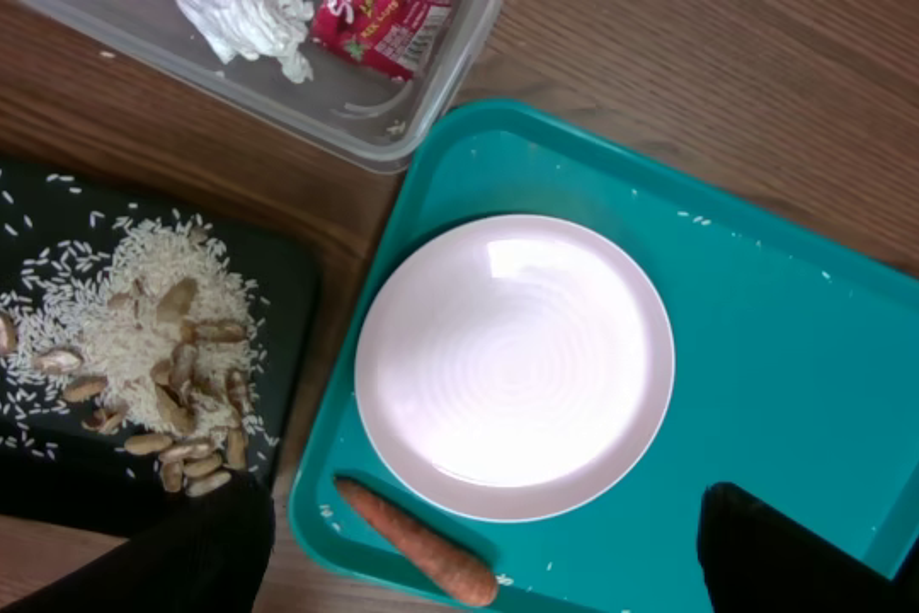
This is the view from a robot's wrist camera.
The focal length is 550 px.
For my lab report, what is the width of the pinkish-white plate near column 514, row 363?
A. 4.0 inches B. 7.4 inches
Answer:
B
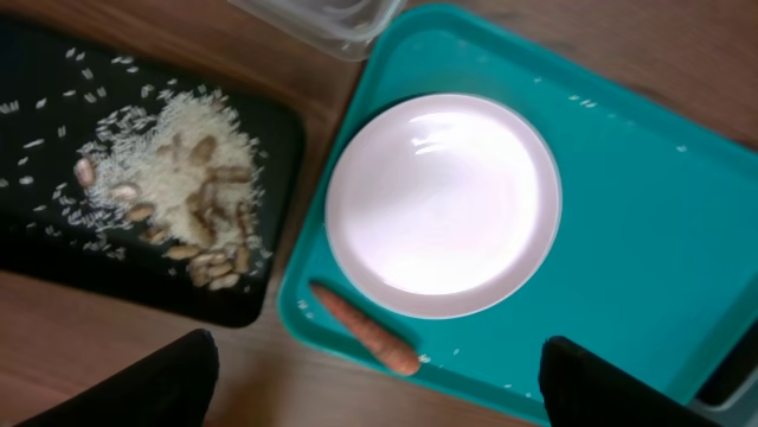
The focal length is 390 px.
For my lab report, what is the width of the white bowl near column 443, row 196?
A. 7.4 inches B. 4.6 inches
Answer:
A
